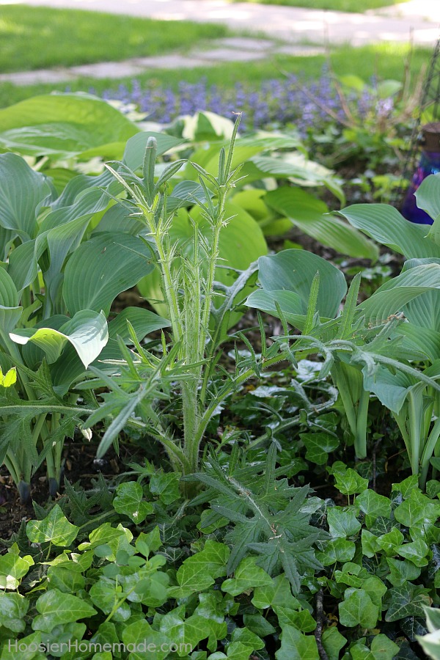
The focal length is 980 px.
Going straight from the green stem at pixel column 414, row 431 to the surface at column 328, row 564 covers 0.21 m.
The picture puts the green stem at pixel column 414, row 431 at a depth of 1.24 m.
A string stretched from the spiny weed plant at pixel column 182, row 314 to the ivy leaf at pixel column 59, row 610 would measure 0.36 m.
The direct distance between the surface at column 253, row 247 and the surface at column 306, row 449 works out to 0.50 m.
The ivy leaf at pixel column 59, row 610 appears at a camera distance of 1.06 m.
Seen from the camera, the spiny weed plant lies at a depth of 1.15 m.
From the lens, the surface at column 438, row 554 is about 1.15 m away.
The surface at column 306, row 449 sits 1.35 m from the camera.
